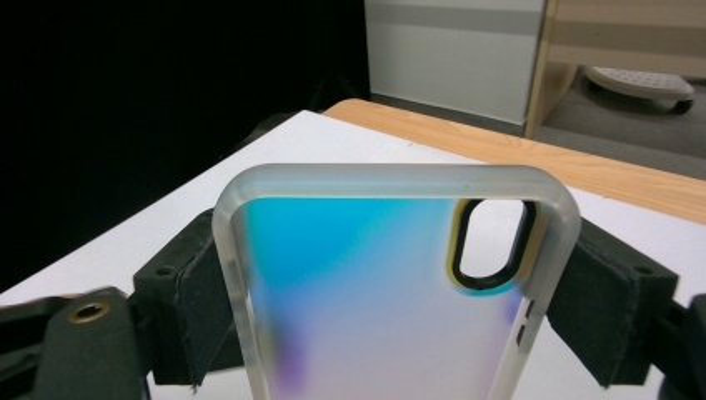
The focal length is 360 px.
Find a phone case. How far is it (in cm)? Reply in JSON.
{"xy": [372, 322], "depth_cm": 8.2}
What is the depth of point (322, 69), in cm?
149.6
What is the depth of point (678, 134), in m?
1.357
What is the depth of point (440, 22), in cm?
139.5
